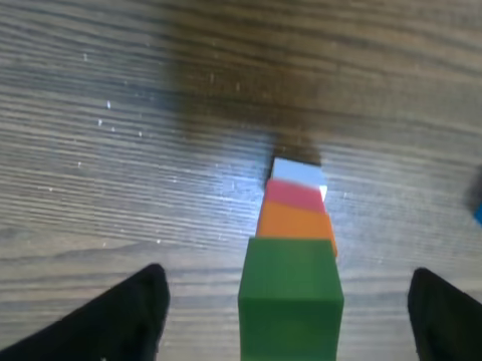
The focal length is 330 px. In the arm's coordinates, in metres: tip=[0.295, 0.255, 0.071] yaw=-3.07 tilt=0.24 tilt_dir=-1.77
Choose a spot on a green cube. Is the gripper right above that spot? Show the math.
Green cube: pixel (290, 299)
Where the gripper would land: (288, 281)
Error right in the image ≈ 0.000 m
Error up in the image ≈ 0.006 m, after correcting for the viewing angle (in raw pixels, the point is below the landing spot)
Image right, in the arm's axes = (cos(yaw), sin(yaw)) = (cos(-3.07), sin(-3.07)) = (-0.997, -0.072)
Image up, in the arm's axes = (-sin(yaw), cos(yaw)) = (0.072, -0.997)
Move = error right × image right + error up × image up = 0.000 × (-0.997, -0.072) + 0.006 × (0.072, -0.997) = (0.000, -0.006) m
New position = tip + move = (0.295, 0.255) + (0.000, -0.006) = (0.295, 0.249) m
Distance to move = √(0.000² + (-0.006)²) = 0.006 m
Lined up (within 0.02 m)? 0.006 < 0.02, so yes
